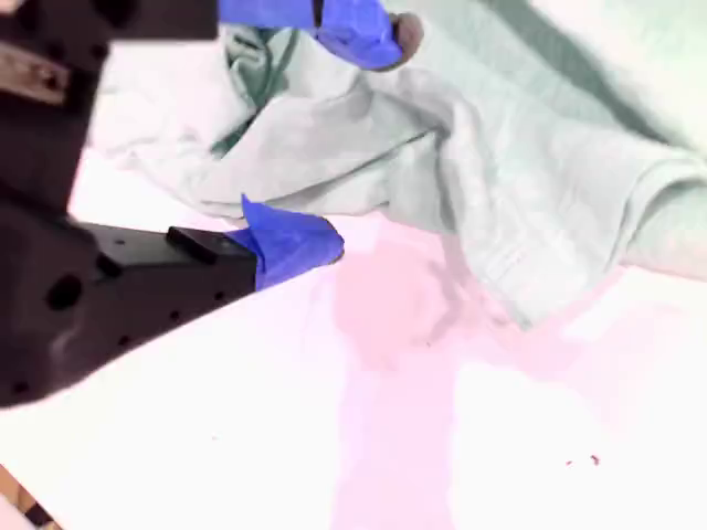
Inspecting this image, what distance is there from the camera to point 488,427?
15.8 centimetres

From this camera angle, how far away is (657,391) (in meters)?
0.12

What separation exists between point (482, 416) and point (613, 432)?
4.3cm

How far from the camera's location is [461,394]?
16.3cm

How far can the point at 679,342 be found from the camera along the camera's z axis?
0.385 feet

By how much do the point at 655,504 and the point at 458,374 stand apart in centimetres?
6.8

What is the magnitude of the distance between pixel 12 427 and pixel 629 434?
343 millimetres

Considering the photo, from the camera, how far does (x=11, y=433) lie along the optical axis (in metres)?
0.28

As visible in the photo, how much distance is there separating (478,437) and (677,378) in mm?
69

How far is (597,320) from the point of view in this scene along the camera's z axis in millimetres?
130

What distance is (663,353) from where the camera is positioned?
0.12m

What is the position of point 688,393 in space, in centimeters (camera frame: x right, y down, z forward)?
(9.1, 3.4, 11.8)

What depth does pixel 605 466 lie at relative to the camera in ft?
0.44

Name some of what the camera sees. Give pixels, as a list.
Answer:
- table [387,442]
- tshirt [464,166]

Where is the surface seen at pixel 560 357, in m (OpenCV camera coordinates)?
(0.065, 0.028, 0.138)
